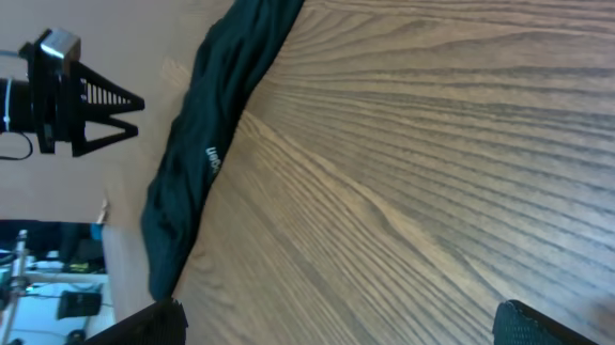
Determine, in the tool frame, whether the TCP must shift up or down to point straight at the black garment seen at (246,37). up
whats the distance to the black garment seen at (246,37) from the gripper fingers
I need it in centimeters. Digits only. 37.3
